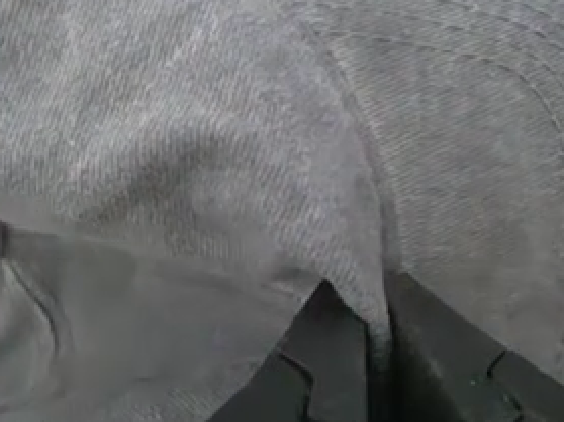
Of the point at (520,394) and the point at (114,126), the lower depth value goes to the point at (520,394).
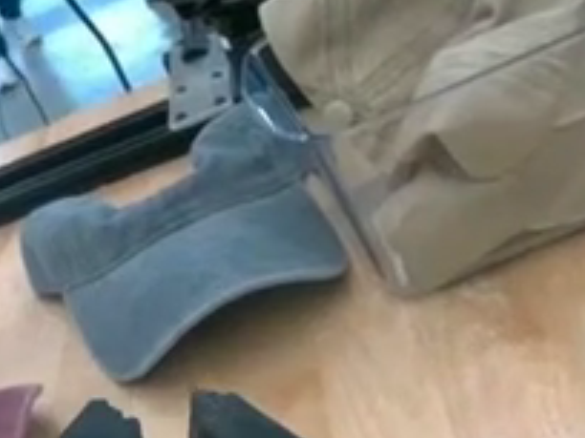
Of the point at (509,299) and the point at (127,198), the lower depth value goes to the point at (509,299).
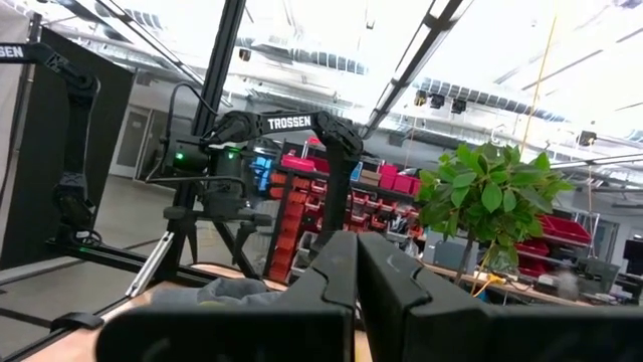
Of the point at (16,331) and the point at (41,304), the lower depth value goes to the point at (16,331).
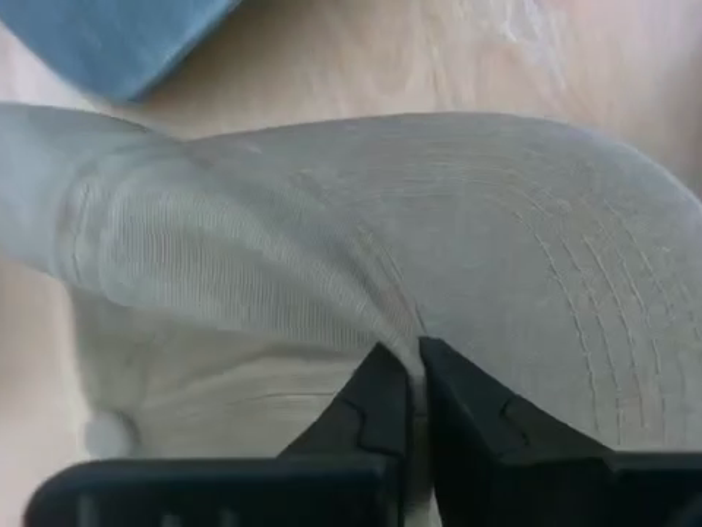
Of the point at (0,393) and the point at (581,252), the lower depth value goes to the point at (581,252).
